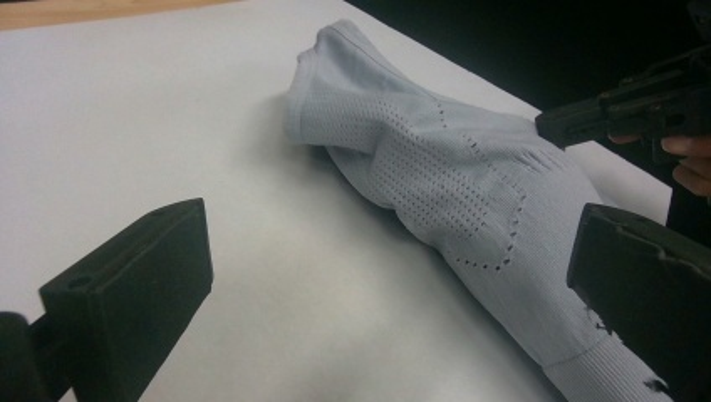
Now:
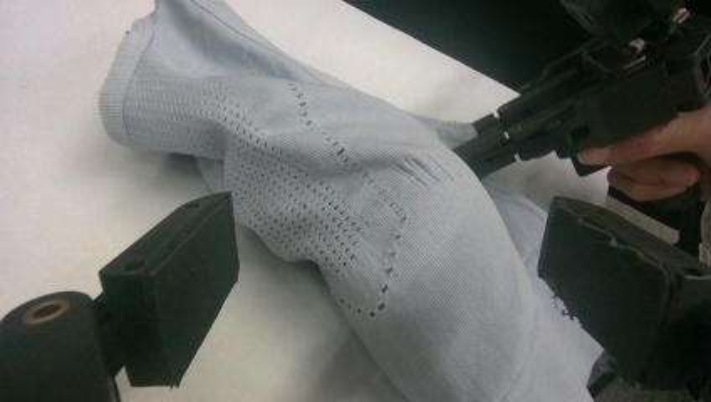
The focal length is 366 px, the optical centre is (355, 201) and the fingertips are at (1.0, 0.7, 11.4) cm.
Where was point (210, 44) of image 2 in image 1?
[358, 72]
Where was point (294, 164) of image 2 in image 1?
[435, 155]
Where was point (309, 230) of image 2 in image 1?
[446, 205]
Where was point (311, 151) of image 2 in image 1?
[451, 144]
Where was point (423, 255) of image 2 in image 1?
[541, 223]
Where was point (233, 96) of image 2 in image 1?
[392, 102]
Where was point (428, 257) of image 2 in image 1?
[545, 224]
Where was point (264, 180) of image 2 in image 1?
[407, 167]
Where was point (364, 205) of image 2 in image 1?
[491, 186]
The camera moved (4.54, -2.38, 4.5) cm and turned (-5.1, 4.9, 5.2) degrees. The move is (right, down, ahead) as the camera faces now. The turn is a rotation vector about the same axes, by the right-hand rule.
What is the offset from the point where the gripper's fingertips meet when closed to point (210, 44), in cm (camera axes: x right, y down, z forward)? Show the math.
Same point in image 1: (358, 72)
Lens distortion: small
Corrected for the turn = (358, 72) rotated by (5.1, -4.9, -5.2) degrees = (312, 35)
Disparity in x = 312 − 210 = 102 px
Pixels from centre = 312 − 355 = -43 px
Depth = (focal length × move right − pixels from centre × move ahead) ÷ disparity = (366 × 4.54 − (-43) × 4.5) ÷ 102 = (1661.64 − (-193.5)) ÷ 102 = 1855.14 ÷ 102 = 18.2 cm
Right of the camera = (x − centre x) × depth ÷ focal length = (210 − 355) × 18.2 ÷ 366 = -7.2 cm
Down from the camera = (y − centre y) × depth ÷ focal length = (44 − 201) × 18.2 ÷ 366 = -7.8 cm
From the fingertips = (right, down, depth) − fingertips = (-7.2, -7.8, 18.2) − (1.0, 0.7, 11.4) = (-8.2, -8.5, 6.8) cm
Between the fingers? no
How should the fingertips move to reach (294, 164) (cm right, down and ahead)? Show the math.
Same point in image 1: (435, 155)
Lens distortion: small
Corrected for the turn = (435, 155) rotated by (5.1, -4.9, -5.2) degrees = (398, 117)
Disparity in x = 398 − 294 = 104 px
Pixels from centre = 398 − 355 = 43 px
Depth = (focal length × move right − pixels from centre × move ahead) ÷ disparity = (366 × 4.54 − 43 × 4.5) ÷ 104 = (1661.64 − 193.5) ÷ 104 = 1468.14 ÷ 104 = 14.1 cm
Right of the camera = (x − centre x) × depth ÷ focal length = (294 − 355) × 14.1 ÷ 366 = -2.4 cm
Down from the camera = (y − centre y) × depth ÷ focal length = (164 − 201) × 14.1 ÷ 366 = -1.4 cm
From the fingertips = (right, down, depth) − fingertips = (-2.4, -1.4, 14.1) − (1.0, 0.7, 11.4) = (-3.4, -2.1, 2.7) cm
Between the fingers? no
